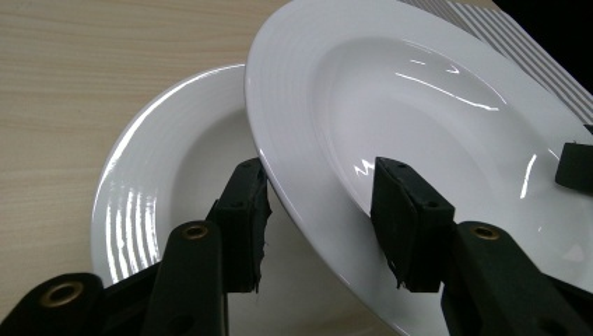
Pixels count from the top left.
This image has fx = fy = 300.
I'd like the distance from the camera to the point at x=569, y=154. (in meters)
It's roughly 0.159 meters from the lens.
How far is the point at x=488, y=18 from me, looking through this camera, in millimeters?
Estimated at 515 millimeters.
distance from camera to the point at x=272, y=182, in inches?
About 3.6 inches.
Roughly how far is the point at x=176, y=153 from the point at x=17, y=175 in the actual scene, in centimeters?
Around 9.3 centimeters, point to point.
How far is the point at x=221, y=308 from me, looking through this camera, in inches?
It's about 2.0 inches away.
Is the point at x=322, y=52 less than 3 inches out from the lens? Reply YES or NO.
NO.
